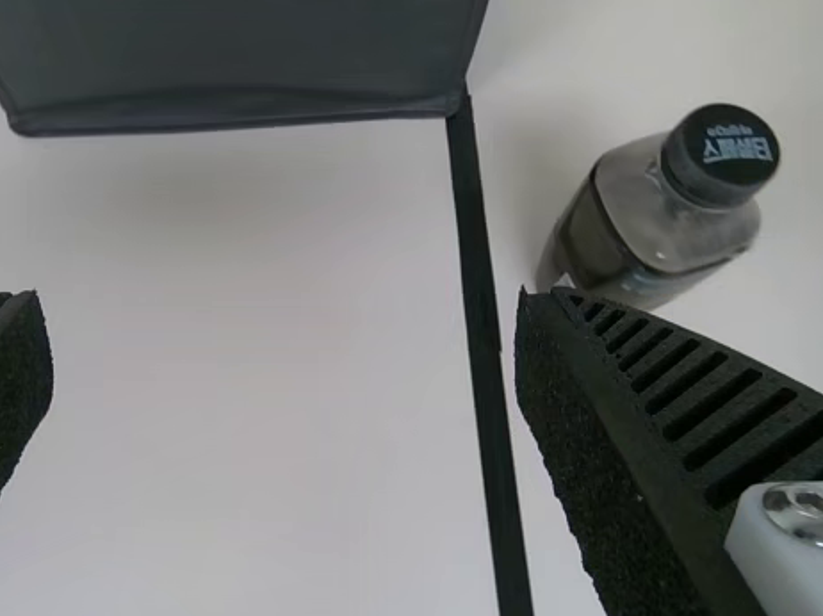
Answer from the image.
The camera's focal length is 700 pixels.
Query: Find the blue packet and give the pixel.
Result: Not found.
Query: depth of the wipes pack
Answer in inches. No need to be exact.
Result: Not in view.
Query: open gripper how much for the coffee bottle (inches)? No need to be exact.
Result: 3
